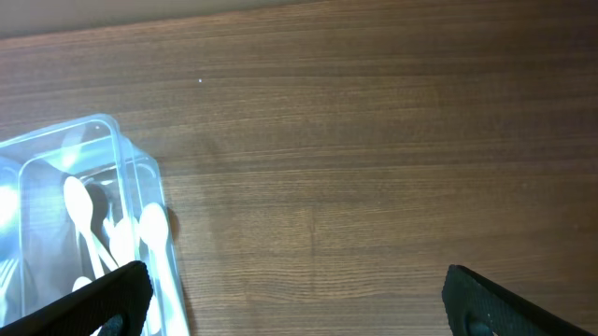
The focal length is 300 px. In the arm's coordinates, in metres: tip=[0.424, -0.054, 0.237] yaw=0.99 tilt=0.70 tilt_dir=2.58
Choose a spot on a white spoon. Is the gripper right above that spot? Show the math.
White spoon: pixel (78, 200)
Where the gripper would land: (301, 259)
Error right in the image: about -0.256 m
Error up in the image: about 0.062 m
Image right, in the arm's axes = (cos(yaw), sin(yaw)) = (cos(0.99), sin(0.99)) = (0.549, 0.836)
Image up, in the arm's axes = (-sin(yaw), cos(yaw)) = (-0.836, 0.549)
Move = error right * image right + error up * image up = -0.256 * (0.549, 0.836) + 0.062 * (-0.836, 0.549) = (-0.192, -0.180) m
Goal = tip + move = (0.424, -0.054) + (-0.192, -0.180) = (0.232, -0.234) m
Length of the move = sqrt((-0.192)^2 + (-0.180)^2) = 0.263 m
Lined up (within 0.02 m)? 0.263 >= 0.02, so no
